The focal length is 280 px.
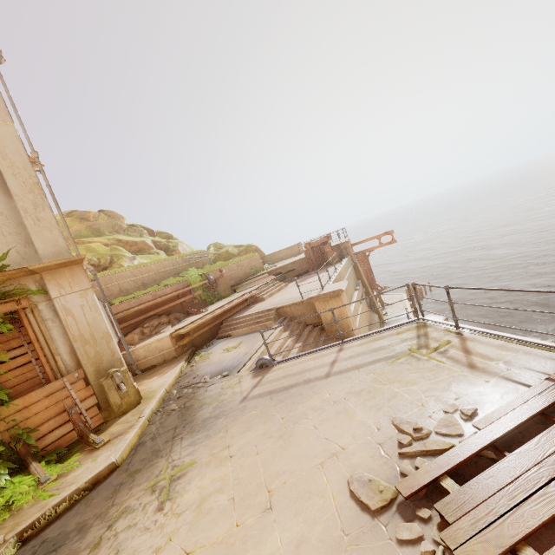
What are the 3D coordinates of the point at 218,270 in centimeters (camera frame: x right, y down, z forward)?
(-386, -42, 1803)

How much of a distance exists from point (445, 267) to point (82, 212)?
44.5m

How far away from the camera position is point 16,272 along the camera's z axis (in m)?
6.75

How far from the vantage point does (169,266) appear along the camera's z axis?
56.2 ft

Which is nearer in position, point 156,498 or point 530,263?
point 156,498

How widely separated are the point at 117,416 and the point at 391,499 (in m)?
7.34

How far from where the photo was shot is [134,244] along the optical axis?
2412 centimetres

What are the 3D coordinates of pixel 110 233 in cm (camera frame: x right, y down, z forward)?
(-1527, -401, 2539)

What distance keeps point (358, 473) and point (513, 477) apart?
157cm

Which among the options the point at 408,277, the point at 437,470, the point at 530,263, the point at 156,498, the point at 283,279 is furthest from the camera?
the point at 408,277

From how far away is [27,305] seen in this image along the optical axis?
6.81 m

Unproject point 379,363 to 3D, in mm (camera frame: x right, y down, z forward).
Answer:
(2149, 1819, 5852)

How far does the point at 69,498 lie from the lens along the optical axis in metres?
4.91

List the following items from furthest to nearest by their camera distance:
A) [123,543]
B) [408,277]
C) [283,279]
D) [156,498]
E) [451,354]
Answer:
[408,277] > [283,279] > [451,354] > [156,498] > [123,543]

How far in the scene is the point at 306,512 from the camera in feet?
10.7

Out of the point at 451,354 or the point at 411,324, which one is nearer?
the point at 451,354

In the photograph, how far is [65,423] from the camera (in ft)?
22.6

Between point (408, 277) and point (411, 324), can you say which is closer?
point (411, 324)

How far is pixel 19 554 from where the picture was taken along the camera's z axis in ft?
13.8

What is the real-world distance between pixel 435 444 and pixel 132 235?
29163 millimetres

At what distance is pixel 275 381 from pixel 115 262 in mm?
16057

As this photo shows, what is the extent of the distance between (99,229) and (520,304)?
35998 millimetres

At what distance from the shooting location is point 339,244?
861 inches
